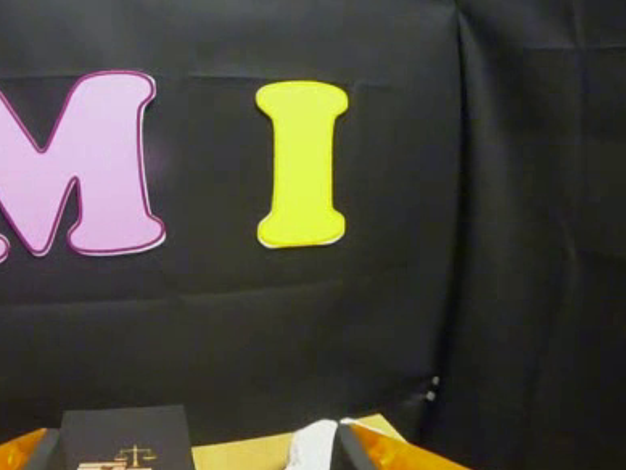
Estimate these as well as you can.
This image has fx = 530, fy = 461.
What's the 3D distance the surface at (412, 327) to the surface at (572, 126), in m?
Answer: about 0.570m
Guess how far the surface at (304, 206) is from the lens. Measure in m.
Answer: about 0.942m
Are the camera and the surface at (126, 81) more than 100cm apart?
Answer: no
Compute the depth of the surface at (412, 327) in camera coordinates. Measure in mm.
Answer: about 1108mm
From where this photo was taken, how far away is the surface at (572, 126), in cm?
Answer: about 88.1cm
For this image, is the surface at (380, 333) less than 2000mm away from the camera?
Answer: yes
